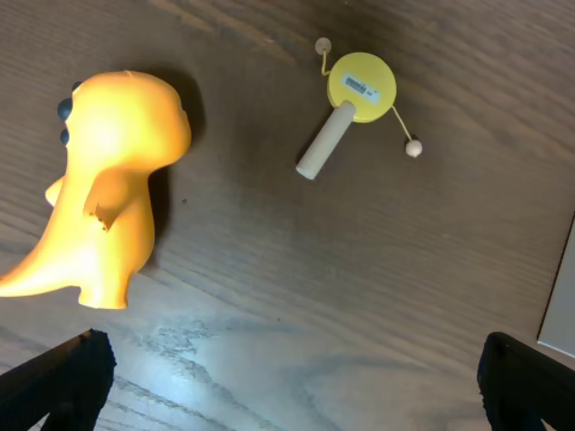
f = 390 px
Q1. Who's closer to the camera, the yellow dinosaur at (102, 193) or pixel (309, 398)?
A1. the yellow dinosaur at (102, 193)

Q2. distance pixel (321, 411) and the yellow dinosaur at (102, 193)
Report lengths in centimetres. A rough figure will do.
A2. around 21 centimeters

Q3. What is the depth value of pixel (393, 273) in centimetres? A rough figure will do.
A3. around 29 centimeters

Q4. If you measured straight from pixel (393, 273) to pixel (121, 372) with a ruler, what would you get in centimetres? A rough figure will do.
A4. around 20 centimeters

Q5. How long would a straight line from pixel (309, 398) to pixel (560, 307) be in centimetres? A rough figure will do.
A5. around 19 centimeters

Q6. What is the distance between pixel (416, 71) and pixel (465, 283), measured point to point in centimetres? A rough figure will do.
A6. around 16 centimeters

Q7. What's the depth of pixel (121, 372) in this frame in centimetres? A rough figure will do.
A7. around 27 centimeters

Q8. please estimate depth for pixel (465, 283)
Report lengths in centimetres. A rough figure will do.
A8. around 29 centimeters

